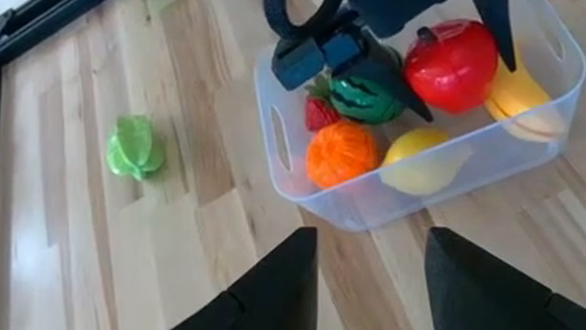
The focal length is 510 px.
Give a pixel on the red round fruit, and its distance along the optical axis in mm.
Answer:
(452, 63), 301 mm

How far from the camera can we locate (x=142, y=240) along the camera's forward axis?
0.452 meters

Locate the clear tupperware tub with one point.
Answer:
[560,43]

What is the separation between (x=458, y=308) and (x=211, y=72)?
0.457 meters

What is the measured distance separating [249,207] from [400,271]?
0.140 metres

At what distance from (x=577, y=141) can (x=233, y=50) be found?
0.329 meters

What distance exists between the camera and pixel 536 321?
6.4 cm

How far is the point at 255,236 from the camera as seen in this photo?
0.402 metres

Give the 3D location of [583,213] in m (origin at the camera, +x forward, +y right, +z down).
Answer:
(0.300, 0.181, 0.030)

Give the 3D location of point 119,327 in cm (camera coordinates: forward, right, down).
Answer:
(42.0, -13.9, 13.1)

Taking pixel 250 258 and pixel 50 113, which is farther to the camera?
pixel 50 113

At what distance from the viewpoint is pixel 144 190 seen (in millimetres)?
480

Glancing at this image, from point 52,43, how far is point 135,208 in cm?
32.5

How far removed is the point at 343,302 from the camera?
345 millimetres

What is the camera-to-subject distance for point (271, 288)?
0.076m

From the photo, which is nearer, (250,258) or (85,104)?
(250,258)

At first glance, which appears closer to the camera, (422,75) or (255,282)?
(255,282)

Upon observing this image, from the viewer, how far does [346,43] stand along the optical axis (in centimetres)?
27.4

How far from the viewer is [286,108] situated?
37.3cm
